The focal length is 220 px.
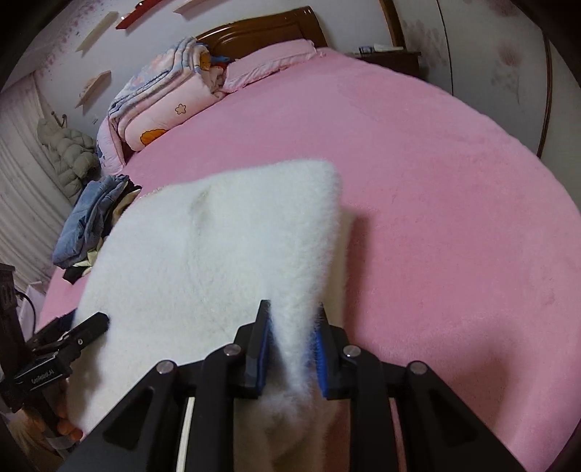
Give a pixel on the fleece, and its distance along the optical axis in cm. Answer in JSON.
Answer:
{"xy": [218, 254], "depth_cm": 15.3}

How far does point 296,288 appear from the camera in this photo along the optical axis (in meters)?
0.102

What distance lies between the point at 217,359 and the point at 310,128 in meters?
0.352

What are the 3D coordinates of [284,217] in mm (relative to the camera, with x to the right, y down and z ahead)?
(-4, -20, 135)

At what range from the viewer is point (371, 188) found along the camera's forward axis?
0.194 metres

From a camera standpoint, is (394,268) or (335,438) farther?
(394,268)

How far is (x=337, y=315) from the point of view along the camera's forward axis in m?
0.134

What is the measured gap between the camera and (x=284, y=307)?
0.323 feet

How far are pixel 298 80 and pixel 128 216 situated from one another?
716mm

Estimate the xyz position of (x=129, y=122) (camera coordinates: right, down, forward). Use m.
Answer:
(-0.951, -0.752, 0.879)

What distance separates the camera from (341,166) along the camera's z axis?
9.10 inches

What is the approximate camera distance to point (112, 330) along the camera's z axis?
143 mm

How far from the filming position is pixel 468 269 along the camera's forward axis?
4.52 inches

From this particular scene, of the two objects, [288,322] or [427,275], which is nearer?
[288,322]

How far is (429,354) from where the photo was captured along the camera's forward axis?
98 mm

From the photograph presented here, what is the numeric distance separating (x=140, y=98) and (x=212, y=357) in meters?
1.375

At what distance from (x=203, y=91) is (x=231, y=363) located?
122.6 cm
